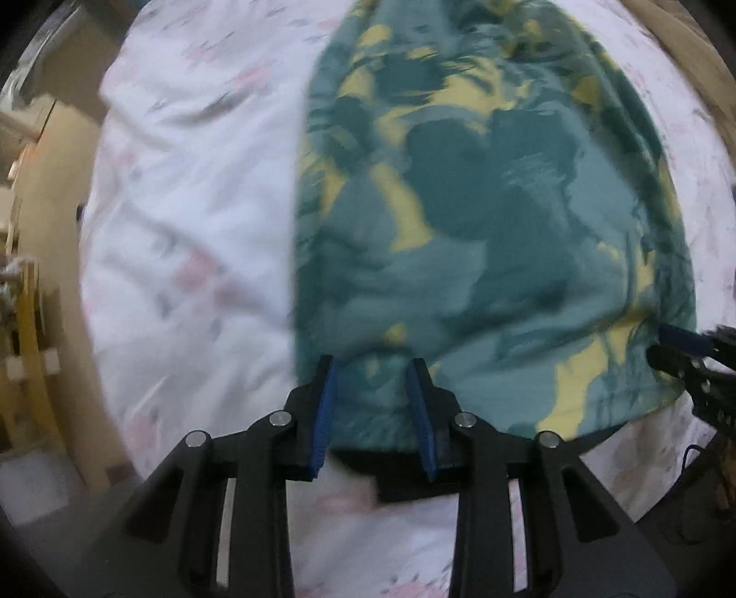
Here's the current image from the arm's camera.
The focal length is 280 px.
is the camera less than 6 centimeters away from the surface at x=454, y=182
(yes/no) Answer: No
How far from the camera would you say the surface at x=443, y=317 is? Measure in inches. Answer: The depth is 4.4 inches.
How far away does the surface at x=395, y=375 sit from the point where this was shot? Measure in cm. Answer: 11.2 centimeters from the camera.
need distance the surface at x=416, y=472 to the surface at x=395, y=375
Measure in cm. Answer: It's about 4.9 centimeters.
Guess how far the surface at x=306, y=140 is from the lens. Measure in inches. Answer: Roughly 5.0 inches from the viewpoint.
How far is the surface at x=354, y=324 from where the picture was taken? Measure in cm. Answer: About 11.6 centimeters.
